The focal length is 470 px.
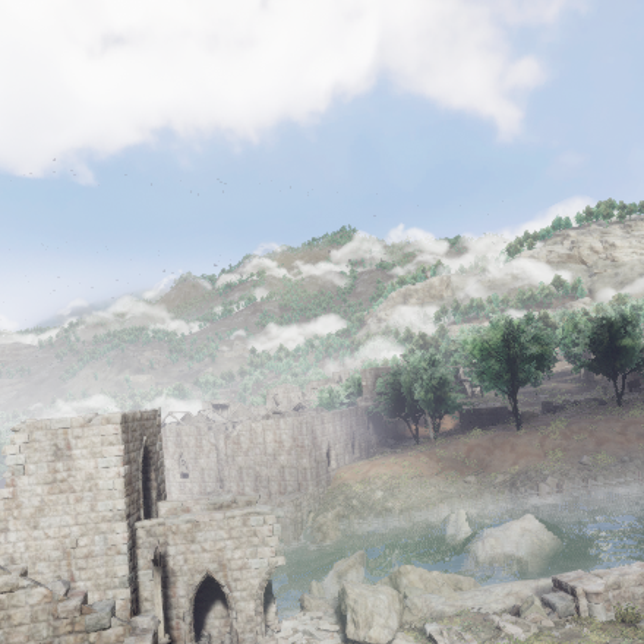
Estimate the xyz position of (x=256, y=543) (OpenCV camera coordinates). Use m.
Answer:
(-2.74, 9.34, 18.93)

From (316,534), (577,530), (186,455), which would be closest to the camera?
(577,530)

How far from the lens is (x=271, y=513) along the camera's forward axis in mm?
19125

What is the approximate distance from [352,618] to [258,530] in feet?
16.2

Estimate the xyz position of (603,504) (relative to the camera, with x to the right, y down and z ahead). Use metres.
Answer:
(21.96, 14.50, 36.65)

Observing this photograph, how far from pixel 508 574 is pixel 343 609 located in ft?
51.8

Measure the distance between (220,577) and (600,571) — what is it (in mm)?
14826

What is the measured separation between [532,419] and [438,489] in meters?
17.5

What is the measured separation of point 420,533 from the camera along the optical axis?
35.9 m

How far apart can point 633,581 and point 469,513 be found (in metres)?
22.0

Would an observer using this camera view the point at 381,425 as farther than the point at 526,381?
Yes

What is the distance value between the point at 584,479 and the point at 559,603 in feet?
92.7

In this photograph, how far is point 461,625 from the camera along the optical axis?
16.7m

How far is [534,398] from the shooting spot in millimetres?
76850

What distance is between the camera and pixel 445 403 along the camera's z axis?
53930mm

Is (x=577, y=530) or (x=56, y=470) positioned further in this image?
(x=577, y=530)

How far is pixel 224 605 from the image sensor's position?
21.4 metres

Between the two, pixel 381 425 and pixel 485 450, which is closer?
pixel 485 450

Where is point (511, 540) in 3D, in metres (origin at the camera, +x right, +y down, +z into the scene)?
(12.11, 14.24, 29.76)

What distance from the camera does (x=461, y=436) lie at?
53410 millimetres

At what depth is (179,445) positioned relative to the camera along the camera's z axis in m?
51.2

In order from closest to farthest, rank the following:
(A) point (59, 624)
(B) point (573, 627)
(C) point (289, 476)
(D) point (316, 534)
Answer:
(A) point (59, 624) < (B) point (573, 627) < (D) point (316, 534) < (C) point (289, 476)

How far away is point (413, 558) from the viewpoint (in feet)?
102
